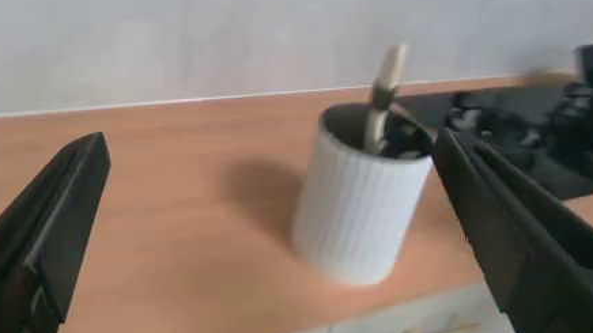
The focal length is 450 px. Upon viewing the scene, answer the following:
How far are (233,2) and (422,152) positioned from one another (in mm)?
579

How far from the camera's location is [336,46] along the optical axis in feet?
3.56

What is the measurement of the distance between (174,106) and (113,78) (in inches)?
5.52

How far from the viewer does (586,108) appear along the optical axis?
1.18 m

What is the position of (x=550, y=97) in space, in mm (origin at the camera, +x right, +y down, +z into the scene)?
(716, -198, 1341)

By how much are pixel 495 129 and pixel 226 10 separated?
659mm

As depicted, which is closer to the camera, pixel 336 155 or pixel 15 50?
pixel 336 155

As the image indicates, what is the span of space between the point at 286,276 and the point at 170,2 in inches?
23.21

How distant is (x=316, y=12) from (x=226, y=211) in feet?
1.82

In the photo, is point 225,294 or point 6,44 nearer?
point 225,294

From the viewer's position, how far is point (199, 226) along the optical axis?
0.63 m

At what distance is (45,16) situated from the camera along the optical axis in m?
0.76

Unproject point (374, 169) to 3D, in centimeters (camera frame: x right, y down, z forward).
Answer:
(8.2, 0.3, 49.0)

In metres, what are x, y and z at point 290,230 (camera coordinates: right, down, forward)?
(-0.012, 0.094, 0.656)

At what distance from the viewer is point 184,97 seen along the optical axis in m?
0.98

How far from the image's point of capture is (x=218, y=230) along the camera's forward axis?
628mm

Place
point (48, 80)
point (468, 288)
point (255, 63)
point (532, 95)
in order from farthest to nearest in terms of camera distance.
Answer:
point (532, 95), point (255, 63), point (48, 80), point (468, 288)

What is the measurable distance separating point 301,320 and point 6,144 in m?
0.58

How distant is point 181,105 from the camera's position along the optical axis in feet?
3.09

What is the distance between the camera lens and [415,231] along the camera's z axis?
707 millimetres

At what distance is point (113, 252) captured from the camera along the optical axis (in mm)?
557

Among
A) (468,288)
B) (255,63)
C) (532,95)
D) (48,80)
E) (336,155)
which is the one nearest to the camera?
(336,155)

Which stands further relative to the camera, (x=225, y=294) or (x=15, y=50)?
(x=15, y=50)
